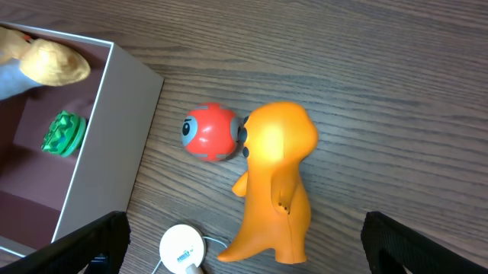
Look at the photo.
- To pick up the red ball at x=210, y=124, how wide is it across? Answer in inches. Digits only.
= 2.1
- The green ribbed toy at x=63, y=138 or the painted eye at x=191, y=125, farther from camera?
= green ribbed toy
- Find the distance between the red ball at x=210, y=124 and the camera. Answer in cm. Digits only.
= 22.5
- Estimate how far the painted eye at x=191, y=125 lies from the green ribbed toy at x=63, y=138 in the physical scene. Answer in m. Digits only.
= 0.154
